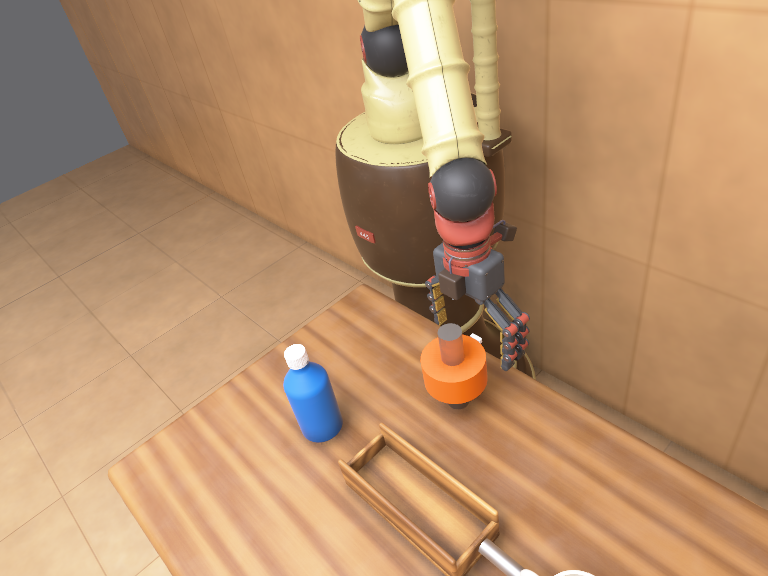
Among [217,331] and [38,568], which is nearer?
[38,568]

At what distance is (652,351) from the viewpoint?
5.134 feet

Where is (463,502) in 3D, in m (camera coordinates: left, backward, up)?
(-0.108, -0.781, -0.291)

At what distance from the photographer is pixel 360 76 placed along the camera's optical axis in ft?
6.004

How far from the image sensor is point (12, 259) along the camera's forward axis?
3167mm

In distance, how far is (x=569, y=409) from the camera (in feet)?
2.953

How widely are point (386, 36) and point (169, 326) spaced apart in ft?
5.906

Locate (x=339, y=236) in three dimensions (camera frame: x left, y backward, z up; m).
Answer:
(0.197, -2.544, 0.228)

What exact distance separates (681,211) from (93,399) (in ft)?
6.935

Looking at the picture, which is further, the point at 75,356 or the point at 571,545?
the point at 75,356

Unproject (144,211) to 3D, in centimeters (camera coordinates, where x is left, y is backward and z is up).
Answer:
(139.1, -334.2, 44.4)

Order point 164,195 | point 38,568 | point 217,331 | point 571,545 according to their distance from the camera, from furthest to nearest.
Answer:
point 164,195, point 217,331, point 38,568, point 571,545

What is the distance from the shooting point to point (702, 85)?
43.25 inches

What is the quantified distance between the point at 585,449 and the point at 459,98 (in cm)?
52.9

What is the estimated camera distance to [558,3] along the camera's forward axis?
121.8 cm

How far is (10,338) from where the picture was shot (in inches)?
103.12

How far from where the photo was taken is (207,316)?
8.227 ft

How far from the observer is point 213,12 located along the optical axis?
2277 millimetres

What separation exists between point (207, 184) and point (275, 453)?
9.141ft

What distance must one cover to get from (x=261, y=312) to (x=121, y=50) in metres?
1.896

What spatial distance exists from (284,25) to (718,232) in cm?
151.2

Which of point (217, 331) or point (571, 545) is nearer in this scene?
point (571, 545)

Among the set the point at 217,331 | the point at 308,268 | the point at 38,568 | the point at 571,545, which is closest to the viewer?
the point at 571,545
